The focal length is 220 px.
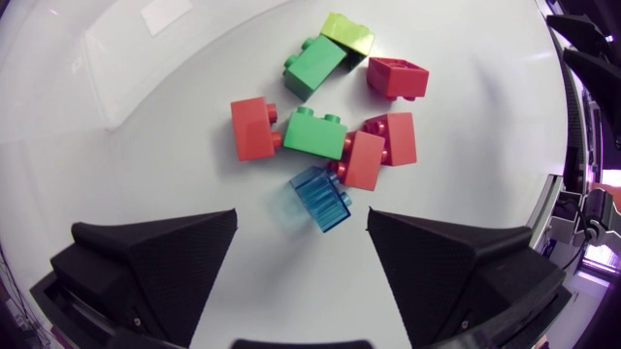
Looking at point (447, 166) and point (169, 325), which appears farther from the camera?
point (447, 166)

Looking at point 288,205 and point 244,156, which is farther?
point 288,205

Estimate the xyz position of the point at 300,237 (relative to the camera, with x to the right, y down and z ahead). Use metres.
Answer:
(-0.001, 0.056, 0.149)

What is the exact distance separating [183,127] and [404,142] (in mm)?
144

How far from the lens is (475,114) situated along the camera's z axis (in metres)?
0.166

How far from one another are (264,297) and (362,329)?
10.7 cm

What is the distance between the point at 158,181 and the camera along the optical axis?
134 millimetres

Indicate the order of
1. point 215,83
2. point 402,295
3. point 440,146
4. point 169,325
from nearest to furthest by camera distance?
point 169,325 < point 402,295 < point 215,83 < point 440,146

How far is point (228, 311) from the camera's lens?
0.476 ft

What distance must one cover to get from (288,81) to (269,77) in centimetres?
2.0

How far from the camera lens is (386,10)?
14.9cm

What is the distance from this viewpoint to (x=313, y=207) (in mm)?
119

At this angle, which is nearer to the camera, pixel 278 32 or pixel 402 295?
pixel 402 295

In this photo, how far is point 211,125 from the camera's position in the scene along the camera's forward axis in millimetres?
138

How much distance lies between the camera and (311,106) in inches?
5.73

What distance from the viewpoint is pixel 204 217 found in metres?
0.079

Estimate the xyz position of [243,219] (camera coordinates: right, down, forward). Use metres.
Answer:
(-0.040, 0.042, 0.144)

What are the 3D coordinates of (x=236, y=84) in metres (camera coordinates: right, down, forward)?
(-0.044, -0.050, 0.138)

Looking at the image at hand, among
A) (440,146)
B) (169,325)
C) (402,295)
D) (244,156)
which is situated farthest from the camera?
(440,146)

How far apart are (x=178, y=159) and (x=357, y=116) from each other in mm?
130

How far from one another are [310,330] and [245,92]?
0.206 m

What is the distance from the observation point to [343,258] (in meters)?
0.154
